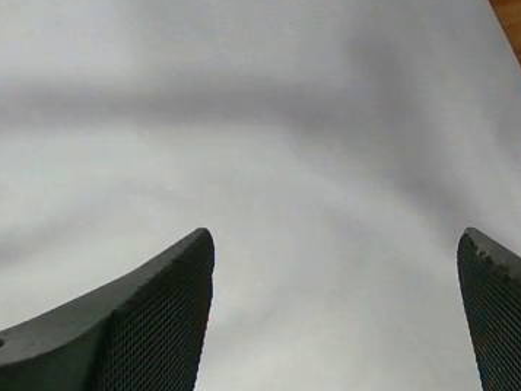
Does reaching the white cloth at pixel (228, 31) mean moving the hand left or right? left
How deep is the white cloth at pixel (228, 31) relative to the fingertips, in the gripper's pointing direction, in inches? 2.6
